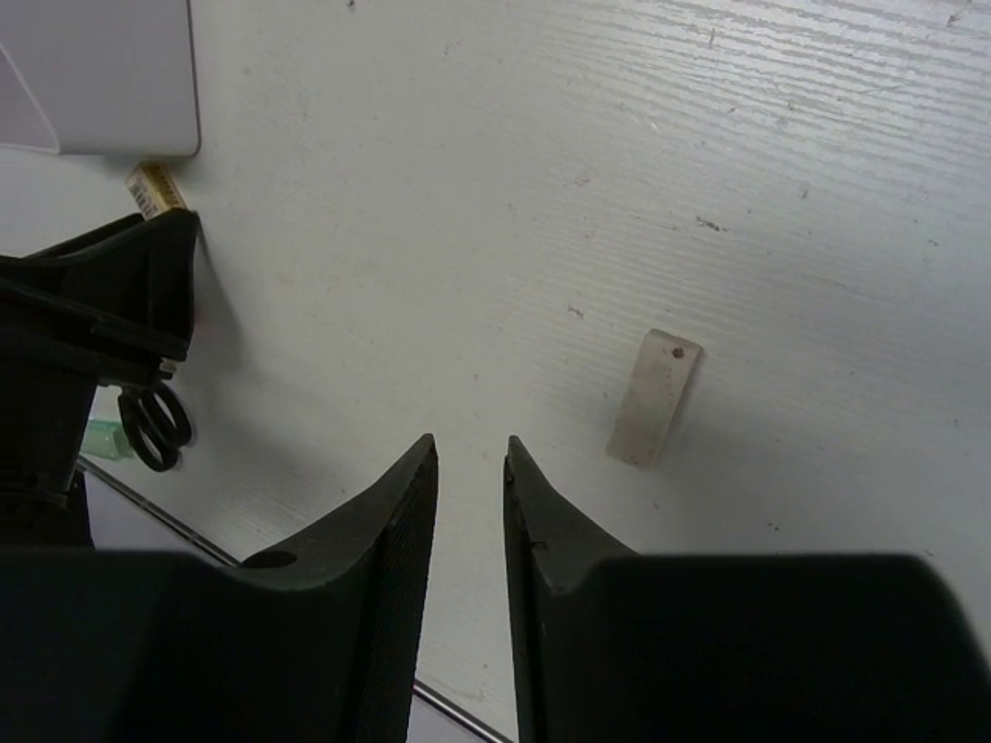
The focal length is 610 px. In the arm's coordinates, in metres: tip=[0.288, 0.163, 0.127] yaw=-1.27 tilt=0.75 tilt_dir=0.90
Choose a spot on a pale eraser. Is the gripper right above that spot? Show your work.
Pale eraser: at (666, 362)
Where the gripper would land: (612, 351)
Offset right in the image: about 0.024 m
Offset up in the image: about 0.001 m
Image right, in the arm's axes = (cos(yaw), sin(yaw)) = (cos(-1.27), sin(-1.27)) = (0.296, -0.955)
Image up, in the arm's axes = (-sin(yaw), cos(yaw)) = (0.955, 0.296)
Move = offset right * image right + offset up * image up = 0.024 * (0.296, -0.955) + 0.001 * (0.955, 0.296) = (0.008, -0.023) m
Goal = tip + move = (0.288, 0.163) + (0.008, -0.023) = (0.296, 0.140) m
Distance to move = sqrt(0.008^2 + (-0.023)^2) = 0.024 m
Lined up (within 0.02 m)? 0.024 >= 0.02, so no
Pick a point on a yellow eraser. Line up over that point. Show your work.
Yellow eraser: at (152, 189)
Where the gripper would land: (612, 351)
Offset right in the image: about -0.256 m
Offset up in the image: about 0.065 m
Image right, in the arm's axes = (cos(yaw), sin(yaw)) = (cos(-1.27), sin(-1.27)) = (0.296, -0.955)
Image up, in the arm's axes = (-sin(yaw), cos(yaw)) = (0.955, 0.296)
Move = offset right * image right + offset up * image up = -0.256 * (0.296, -0.955) + 0.065 * (0.955, 0.296) = (-0.014, 0.264) m
Goal = tip + move = (0.288, 0.163) + (-0.014, 0.264) = (0.274, 0.427) m
Distance to move = sqrt((-0.014)^2 + 0.264^2) = 0.264 m
Lined up to begin with (within 0.02 m)? 0.264 >= 0.02, so no
